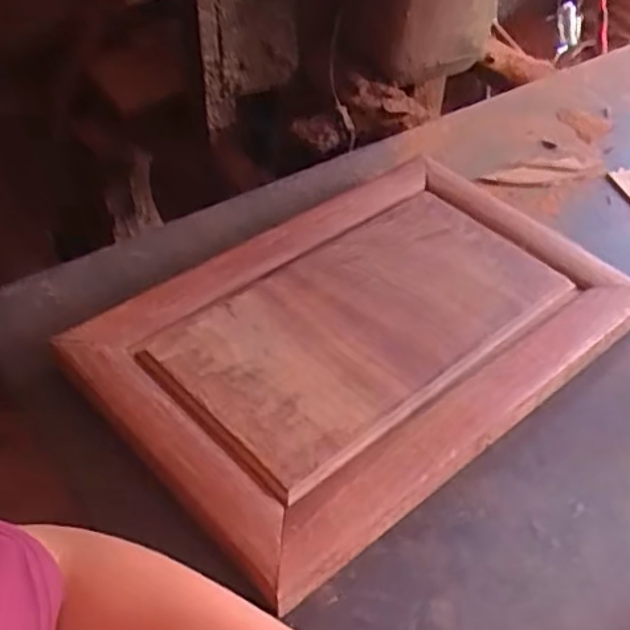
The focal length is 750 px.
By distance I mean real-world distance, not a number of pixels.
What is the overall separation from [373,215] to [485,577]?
0.997ft

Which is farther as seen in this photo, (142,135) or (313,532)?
(142,135)

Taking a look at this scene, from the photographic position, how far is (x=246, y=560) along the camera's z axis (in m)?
0.402

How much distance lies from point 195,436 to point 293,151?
0.587 meters

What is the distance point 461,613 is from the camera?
40.6 centimetres

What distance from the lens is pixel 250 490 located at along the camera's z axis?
0.429 meters

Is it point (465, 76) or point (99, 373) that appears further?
point (465, 76)

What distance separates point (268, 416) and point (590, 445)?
0.722 ft

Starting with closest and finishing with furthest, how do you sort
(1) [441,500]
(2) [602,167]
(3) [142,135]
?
(1) [441,500]
(2) [602,167]
(3) [142,135]

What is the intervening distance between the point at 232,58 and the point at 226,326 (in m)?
0.477

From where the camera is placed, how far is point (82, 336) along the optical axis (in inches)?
20.21

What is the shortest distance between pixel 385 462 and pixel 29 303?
31.1 centimetres

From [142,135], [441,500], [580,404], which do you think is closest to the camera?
[441,500]

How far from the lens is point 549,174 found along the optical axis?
0.714m

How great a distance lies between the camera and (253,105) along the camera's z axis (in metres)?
0.908

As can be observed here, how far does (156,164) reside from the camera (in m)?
1.209

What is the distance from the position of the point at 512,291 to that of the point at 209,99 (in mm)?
516

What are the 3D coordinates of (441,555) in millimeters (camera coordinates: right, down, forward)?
(75, 143, 432)

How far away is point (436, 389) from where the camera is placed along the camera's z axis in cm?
48.4

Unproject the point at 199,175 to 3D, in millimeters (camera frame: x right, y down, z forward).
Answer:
(-172, -208, 1136)

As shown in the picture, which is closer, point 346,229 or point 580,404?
point 580,404

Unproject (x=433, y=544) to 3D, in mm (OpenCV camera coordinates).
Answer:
(71, 138, 438)

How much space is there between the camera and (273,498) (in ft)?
1.393
